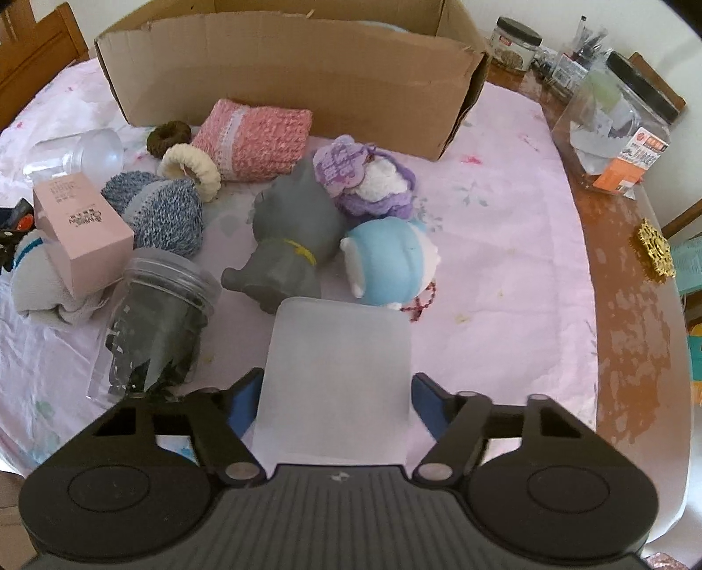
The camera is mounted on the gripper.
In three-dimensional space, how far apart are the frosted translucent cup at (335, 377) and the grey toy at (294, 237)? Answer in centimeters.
6.9

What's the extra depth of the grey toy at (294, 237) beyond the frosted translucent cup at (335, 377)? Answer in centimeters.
3.0

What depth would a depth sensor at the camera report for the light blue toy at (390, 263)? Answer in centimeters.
14.8

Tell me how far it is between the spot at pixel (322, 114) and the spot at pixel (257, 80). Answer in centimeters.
5.5

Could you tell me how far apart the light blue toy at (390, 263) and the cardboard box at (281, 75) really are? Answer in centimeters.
15.2

